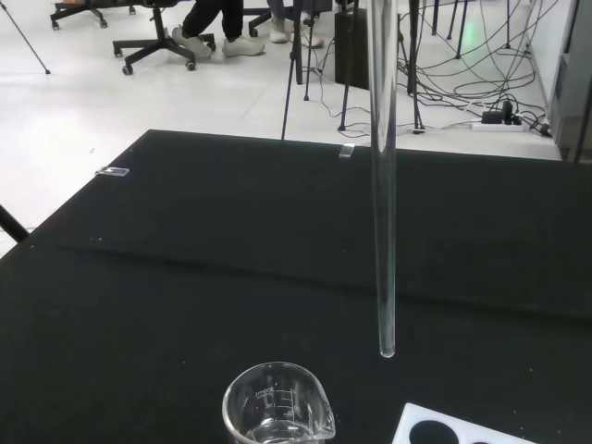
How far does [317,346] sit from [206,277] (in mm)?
160

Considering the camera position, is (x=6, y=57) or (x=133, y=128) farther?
(x=6, y=57)

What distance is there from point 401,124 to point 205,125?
89.4 centimetres

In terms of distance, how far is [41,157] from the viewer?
234.2 cm

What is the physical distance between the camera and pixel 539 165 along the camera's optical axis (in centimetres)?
78.3

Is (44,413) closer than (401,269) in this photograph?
Yes

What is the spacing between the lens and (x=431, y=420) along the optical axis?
0.366 metres

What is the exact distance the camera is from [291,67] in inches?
107.35

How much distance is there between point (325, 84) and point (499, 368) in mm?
2548

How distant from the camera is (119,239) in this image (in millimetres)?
687

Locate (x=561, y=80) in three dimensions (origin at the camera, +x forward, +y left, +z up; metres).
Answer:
(2.282, -1.052, 0.569)

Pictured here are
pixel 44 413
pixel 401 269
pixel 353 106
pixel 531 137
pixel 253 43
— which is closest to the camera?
pixel 44 413

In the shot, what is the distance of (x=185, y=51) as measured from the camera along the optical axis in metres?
3.202

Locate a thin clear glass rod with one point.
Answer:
(382, 184)

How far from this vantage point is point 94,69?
3.211 metres

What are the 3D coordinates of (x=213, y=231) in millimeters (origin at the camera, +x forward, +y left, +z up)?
(690, 105, -11)

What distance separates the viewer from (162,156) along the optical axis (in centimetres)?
86.1

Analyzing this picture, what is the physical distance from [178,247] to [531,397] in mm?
403
